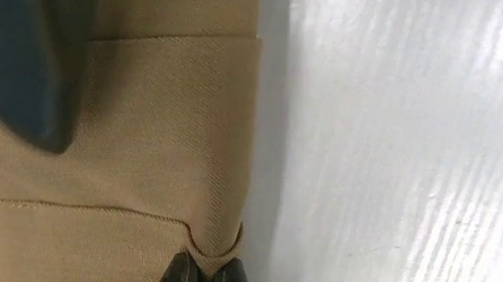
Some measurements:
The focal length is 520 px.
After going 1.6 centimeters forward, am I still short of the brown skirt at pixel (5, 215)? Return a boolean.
true
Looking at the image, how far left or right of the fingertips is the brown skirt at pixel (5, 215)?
It comes to 0.072 meters left.
